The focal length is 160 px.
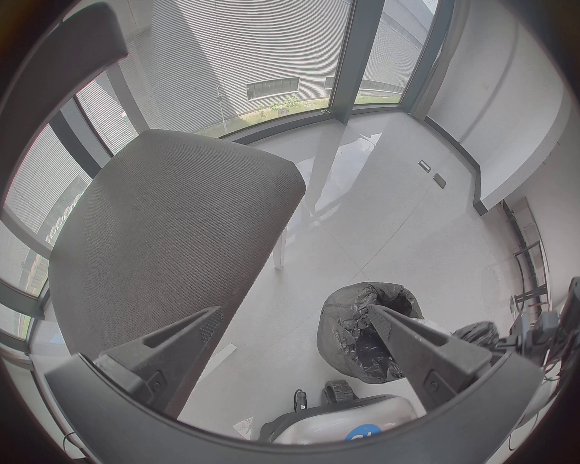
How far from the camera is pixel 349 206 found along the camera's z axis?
70.0 centimetres

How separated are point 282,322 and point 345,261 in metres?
0.324

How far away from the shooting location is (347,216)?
2.214 ft

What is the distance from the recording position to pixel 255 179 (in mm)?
150

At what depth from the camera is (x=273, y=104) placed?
2.561ft

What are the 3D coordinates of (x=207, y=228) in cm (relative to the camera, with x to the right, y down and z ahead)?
(-6.9, -0.3, 12.5)

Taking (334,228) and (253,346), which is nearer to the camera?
(253,346)

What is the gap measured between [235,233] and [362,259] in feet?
1.932

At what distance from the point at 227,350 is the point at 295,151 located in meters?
0.969

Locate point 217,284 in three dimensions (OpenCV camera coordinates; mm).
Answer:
(-54, 40, 110)

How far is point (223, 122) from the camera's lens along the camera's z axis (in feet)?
2.290

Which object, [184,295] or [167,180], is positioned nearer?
[184,295]

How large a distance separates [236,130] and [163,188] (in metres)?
0.856

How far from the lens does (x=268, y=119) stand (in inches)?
33.22

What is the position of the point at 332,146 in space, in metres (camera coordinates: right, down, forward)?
(0.268, -0.532, 0.881)

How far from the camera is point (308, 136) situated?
909 mm

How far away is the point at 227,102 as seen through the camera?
61.8 centimetres

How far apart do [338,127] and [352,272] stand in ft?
3.440

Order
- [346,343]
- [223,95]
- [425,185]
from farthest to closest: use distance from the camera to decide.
[425,185], [223,95], [346,343]

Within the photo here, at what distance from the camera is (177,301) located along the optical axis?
9.8cm

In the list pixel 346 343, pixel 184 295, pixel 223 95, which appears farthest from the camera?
pixel 223 95

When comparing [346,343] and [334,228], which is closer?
[346,343]

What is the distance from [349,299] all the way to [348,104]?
1268mm
